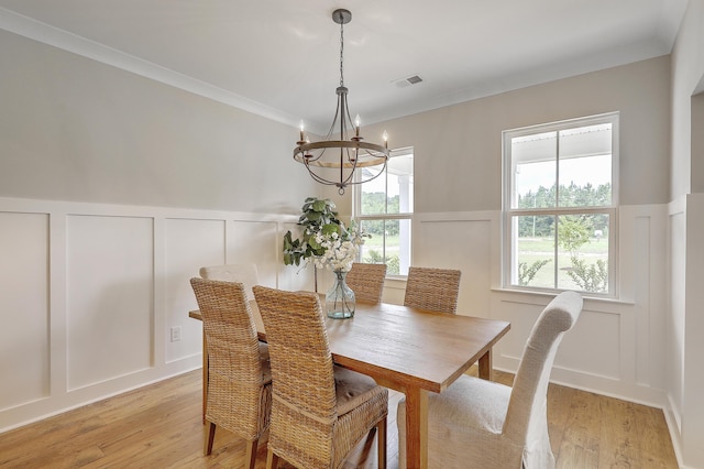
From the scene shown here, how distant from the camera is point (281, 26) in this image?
2.32 meters

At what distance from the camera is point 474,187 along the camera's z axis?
10.9ft

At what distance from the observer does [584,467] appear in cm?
187

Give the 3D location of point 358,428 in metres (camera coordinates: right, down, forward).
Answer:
(0.03, 0.90, 1.63)

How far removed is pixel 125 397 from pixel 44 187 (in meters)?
1.62

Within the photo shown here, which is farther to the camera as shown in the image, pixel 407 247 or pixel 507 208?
pixel 407 247

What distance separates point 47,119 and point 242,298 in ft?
6.66

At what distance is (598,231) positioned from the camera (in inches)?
109

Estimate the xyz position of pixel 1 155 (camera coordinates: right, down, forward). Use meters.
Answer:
(-2.22, -0.50, 2.22)

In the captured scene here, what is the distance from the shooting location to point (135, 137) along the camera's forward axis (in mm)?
2816

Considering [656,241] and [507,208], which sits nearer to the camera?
[656,241]

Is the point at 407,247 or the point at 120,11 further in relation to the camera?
the point at 407,247

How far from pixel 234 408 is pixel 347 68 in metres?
2.60

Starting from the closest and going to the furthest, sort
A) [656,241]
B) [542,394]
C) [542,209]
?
[542,394]
[656,241]
[542,209]

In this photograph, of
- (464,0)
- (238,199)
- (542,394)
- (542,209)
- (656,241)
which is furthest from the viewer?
(238,199)

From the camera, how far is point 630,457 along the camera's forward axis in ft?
6.37

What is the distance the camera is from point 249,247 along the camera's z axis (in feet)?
12.0

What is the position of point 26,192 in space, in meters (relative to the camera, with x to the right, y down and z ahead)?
(-2.15, -0.28, 2.31)

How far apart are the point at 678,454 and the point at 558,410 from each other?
635mm

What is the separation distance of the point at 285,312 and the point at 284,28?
6.30 ft

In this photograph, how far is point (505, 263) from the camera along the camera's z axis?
3.18 m

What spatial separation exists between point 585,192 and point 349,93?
2.26 metres

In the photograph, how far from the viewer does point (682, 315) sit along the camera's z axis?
1972 millimetres
